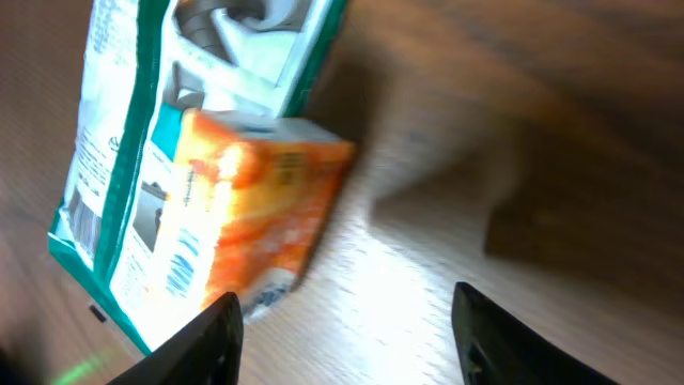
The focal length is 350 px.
- Judging from the image, how far is the point at (339,343) from the point at (624,190)? Measure in cm. Answer in a sentence.
- From the point at (339,343) to the point at (624,190) it is 11.1 cm.
- Distance of the point at (624,190) from the lens? Measure in cm. Answer in a sentence.
- The range from the camera to the point at (624,190) is 9.0 cm.
- I need to know if the point at (239,62) is closer than 22 cm to the camera.
- yes
- Along the viewing direction, how far away is the point at (196,26)? Measure in cm. Answer in a sentence.
- The depth of the point at (196,26) is 12.6 cm.
- Which sits further from the lens, the point at (397,119) or the point at (278,355)? Answer in a sentence.
- Between the point at (278,355) and the point at (397,119), the one lying at greater depth is the point at (278,355).
- How far is the point at (339,343) from where the picture was taken? Measure in cm. Answer in a sentence.
- The camera's distance to the point at (339,343) comes out to 14.2 cm.
